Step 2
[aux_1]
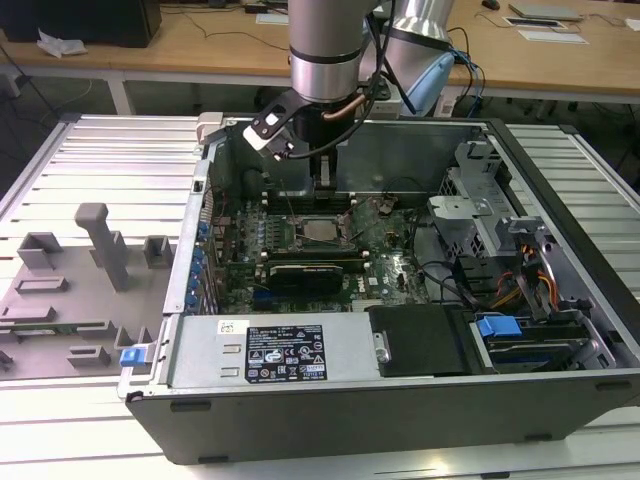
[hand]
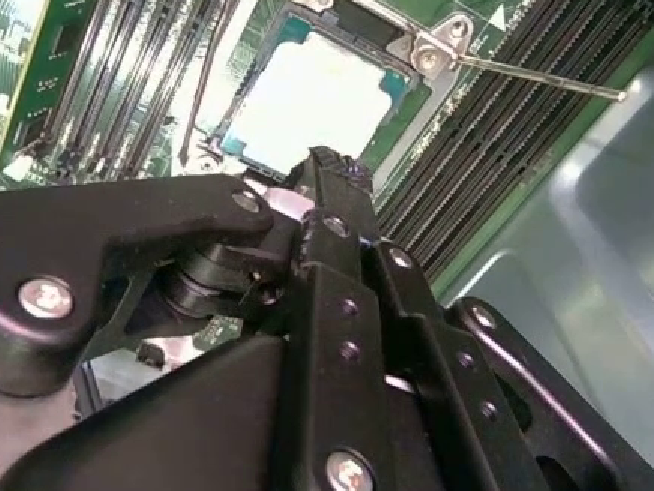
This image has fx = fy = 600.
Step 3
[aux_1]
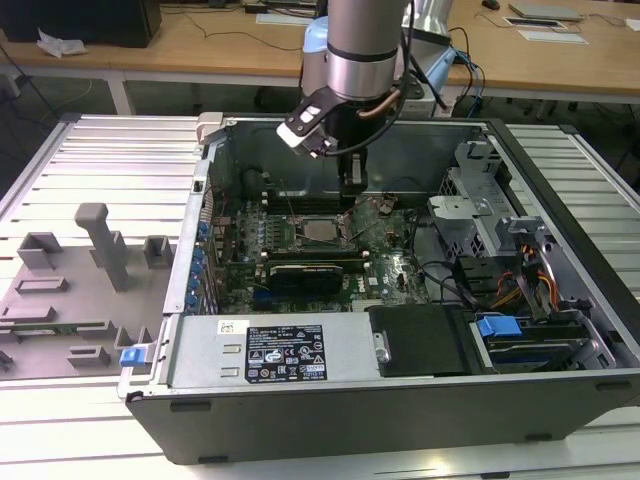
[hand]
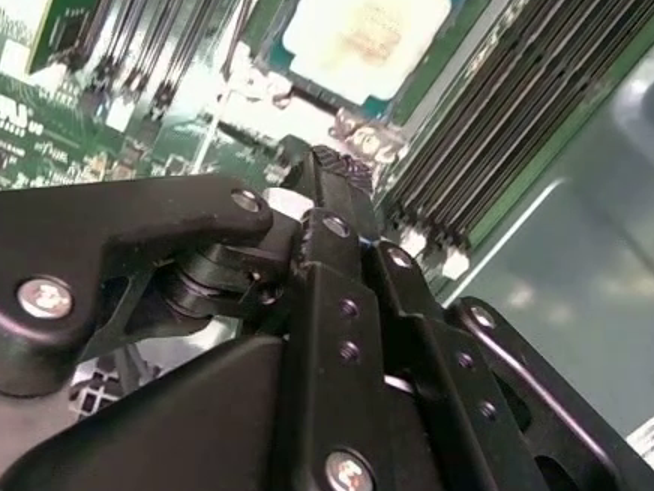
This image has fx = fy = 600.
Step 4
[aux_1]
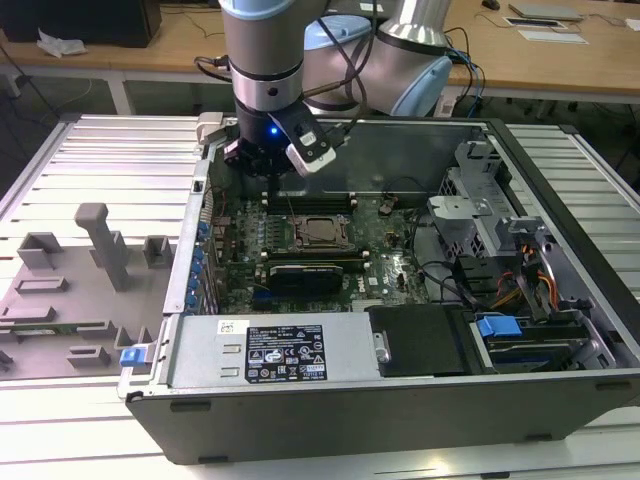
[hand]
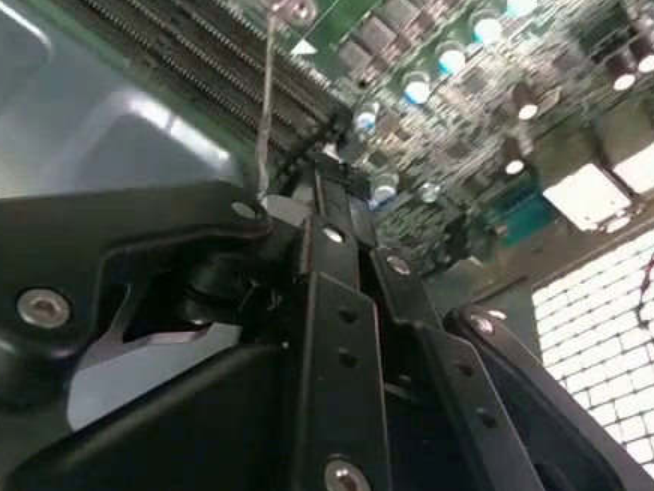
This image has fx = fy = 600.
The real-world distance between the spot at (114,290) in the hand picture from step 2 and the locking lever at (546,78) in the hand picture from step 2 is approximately sixteen centimetres.
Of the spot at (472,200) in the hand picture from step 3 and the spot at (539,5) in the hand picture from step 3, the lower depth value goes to the spot at (539,5) in the hand picture from step 3.
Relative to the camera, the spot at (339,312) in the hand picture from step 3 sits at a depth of nine centimetres.
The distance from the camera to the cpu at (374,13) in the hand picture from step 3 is eighteen centimetres.
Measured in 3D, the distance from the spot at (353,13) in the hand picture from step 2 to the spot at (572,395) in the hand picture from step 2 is thirteen centimetres.
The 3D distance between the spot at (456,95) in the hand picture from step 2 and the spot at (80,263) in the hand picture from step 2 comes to sixteen centimetres.
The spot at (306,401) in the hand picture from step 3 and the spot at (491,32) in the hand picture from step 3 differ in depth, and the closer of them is the spot at (306,401) in the hand picture from step 3.
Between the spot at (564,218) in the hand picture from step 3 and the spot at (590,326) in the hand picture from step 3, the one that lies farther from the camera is the spot at (564,218) in the hand picture from step 3.
